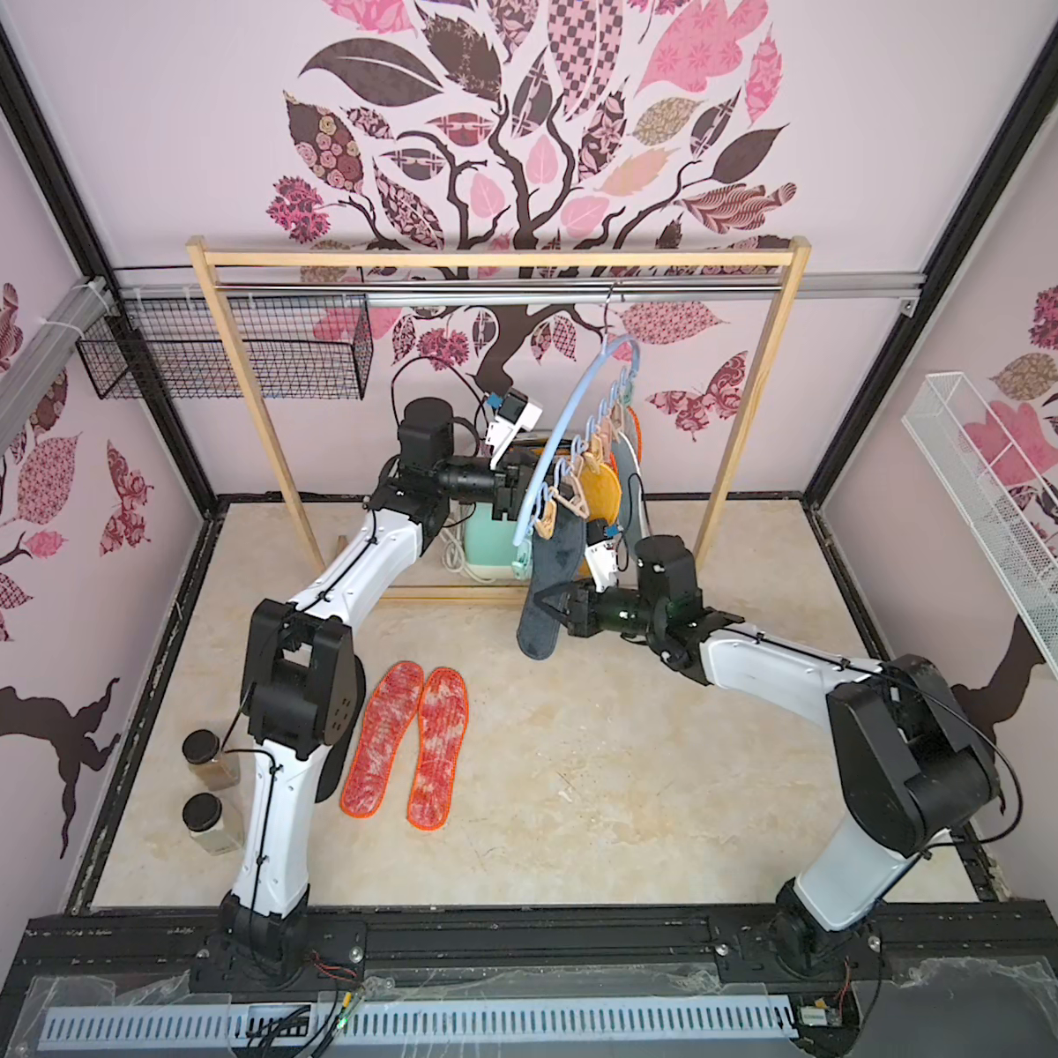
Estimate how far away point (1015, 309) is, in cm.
78.4
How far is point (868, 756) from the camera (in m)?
0.481
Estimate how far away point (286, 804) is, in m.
0.611
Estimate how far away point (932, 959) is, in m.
0.746
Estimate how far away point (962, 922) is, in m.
0.777
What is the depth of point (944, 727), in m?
0.492
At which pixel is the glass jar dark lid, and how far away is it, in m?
(215, 768), 0.823 m
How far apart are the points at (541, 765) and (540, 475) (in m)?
0.463
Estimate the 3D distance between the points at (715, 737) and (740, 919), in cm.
24.0
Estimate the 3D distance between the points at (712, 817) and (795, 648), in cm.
37.2
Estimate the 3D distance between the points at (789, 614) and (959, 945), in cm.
47.9
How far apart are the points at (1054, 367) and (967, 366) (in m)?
0.133
